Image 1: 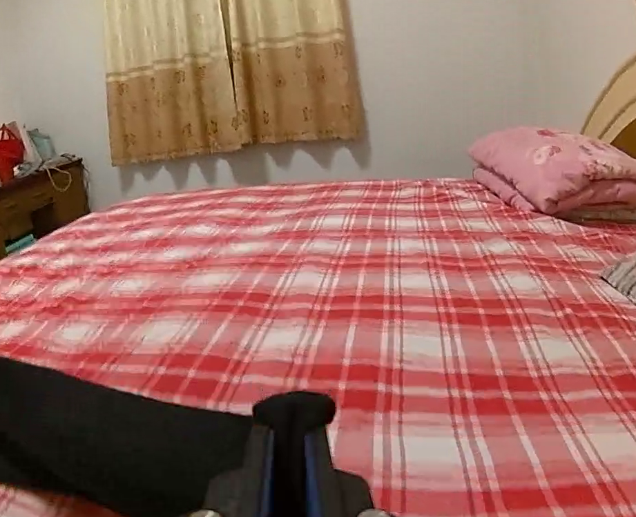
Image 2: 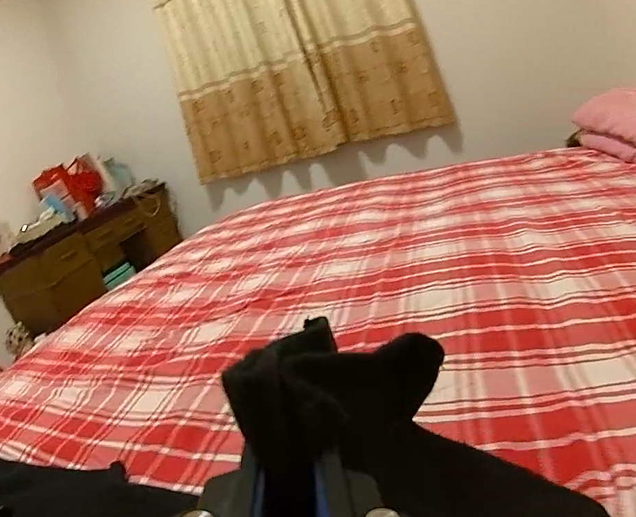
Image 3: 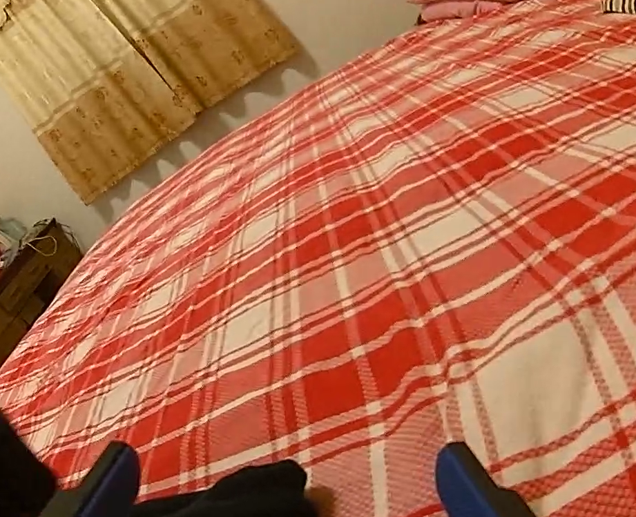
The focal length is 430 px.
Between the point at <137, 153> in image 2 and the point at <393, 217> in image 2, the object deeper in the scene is the point at <137, 153> in image 2.
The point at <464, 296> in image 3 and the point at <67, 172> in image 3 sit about 2.67 m from each other.
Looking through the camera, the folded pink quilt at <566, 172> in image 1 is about 0.92 m away.
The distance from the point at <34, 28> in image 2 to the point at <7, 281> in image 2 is 2.04 m.
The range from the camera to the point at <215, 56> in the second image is 2.33 m.
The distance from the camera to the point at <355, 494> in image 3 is 0.16 m.
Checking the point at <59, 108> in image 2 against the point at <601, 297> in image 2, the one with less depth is the point at <601, 297> in image 2.
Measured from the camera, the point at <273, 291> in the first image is 0.62 m away.
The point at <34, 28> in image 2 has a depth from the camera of 2.37 m.
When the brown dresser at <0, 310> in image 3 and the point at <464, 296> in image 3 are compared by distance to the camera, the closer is the point at <464, 296> in image 3.
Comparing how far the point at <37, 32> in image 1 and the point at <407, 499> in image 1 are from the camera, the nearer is the point at <407, 499> in image 1.
